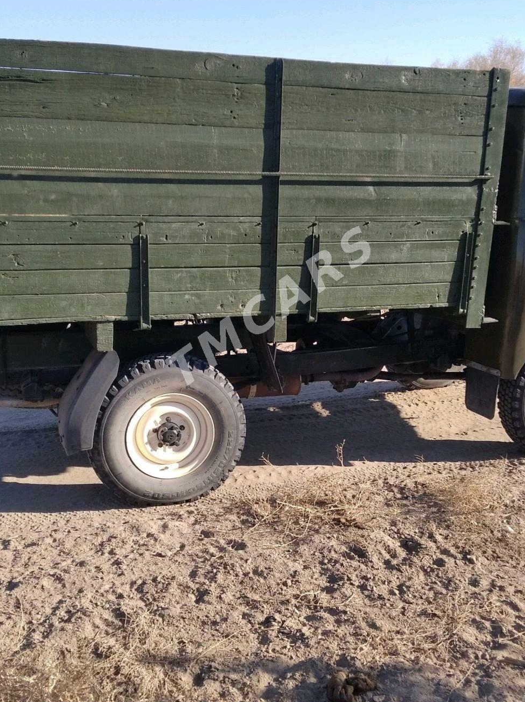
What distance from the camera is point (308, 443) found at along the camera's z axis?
21.1 ft

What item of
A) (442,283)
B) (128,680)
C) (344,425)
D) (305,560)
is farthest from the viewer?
(344,425)

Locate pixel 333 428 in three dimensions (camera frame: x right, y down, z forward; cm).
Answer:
(61, 67, 679)

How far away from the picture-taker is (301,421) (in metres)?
6.96

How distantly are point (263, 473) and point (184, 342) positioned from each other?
3.84ft

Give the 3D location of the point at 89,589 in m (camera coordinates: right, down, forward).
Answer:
(-0.92, 1.27, 4.19)

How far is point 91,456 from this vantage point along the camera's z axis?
5031 mm

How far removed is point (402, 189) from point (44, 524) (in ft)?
10.3

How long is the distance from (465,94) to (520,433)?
98.2 inches

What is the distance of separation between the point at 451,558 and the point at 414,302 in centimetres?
179

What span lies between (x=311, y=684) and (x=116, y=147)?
3.08 meters

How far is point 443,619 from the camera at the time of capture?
384 centimetres

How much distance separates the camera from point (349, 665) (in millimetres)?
3496

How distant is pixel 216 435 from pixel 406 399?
2887 mm

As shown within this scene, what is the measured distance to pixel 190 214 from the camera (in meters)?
4.82

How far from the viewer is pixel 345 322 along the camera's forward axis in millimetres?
6277

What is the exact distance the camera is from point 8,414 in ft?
23.0

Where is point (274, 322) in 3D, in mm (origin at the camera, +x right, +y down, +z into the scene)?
(77, -184, 5139)

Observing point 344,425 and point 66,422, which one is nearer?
point 66,422

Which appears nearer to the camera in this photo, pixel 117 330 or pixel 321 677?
pixel 321 677

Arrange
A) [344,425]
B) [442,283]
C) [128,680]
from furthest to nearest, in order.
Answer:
[344,425] > [442,283] > [128,680]

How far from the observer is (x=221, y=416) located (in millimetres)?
5241

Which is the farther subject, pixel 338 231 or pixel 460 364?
pixel 460 364
